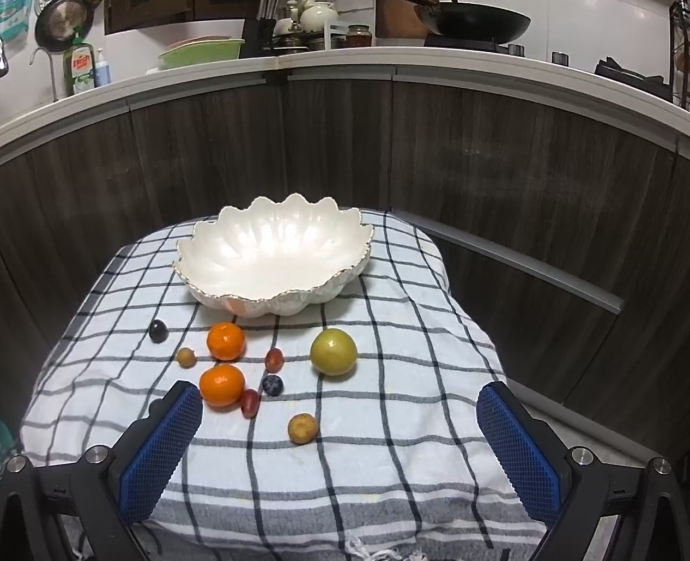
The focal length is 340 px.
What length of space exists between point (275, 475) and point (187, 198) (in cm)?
73.5

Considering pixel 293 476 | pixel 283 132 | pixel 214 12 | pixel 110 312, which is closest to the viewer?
pixel 293 476

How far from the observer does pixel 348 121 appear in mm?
753

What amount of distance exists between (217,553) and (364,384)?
21.7 centimetres

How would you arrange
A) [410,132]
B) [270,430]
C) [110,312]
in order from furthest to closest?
[410,132]
[110,312]
[270,430]

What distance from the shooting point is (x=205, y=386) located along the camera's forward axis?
287mm

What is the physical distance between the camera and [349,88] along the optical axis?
70.1 centimetres

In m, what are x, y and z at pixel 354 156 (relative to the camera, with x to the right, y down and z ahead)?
(0.024, -0.309, 0.796)

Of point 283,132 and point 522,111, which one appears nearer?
point 522,111

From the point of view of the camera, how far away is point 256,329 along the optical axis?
1.308 ft

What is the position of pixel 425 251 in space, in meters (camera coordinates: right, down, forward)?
(0.132, -0.048, 0.537)

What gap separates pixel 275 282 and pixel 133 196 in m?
0.48

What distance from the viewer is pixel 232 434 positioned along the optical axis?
0.27 metres

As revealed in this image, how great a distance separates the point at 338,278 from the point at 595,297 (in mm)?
532

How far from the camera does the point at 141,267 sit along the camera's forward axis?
1.666ft

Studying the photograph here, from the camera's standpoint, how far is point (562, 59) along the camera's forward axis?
1.447 ft

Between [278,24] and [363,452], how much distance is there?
1.51 meters

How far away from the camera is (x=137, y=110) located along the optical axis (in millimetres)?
573

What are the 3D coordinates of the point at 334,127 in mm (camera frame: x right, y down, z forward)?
(-26, -388, 790)

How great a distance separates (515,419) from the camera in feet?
0.27

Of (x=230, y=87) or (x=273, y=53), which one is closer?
(x=230, y=87)

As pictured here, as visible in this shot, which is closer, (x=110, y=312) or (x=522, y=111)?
(x=110, y=312)

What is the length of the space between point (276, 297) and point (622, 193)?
583mm
